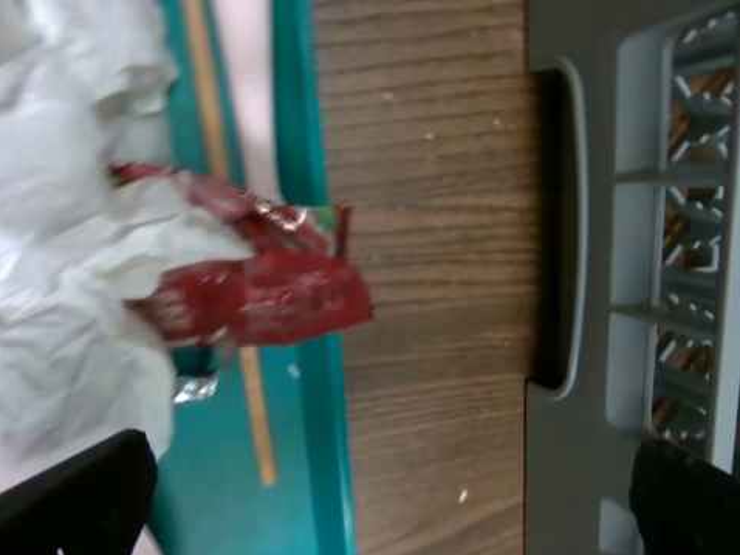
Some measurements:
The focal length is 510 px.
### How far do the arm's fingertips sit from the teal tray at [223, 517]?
Roughly 15.9 cm.

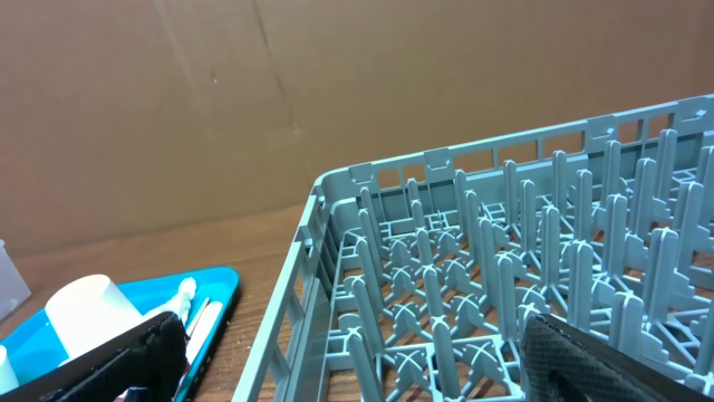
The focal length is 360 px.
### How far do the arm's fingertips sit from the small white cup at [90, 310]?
Roughly 37.5 cm.

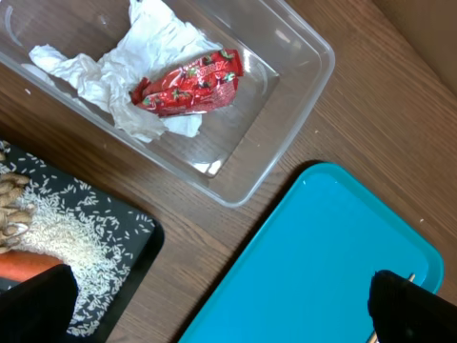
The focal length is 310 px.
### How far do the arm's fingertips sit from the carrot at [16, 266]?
Roughly 31.9 cm.

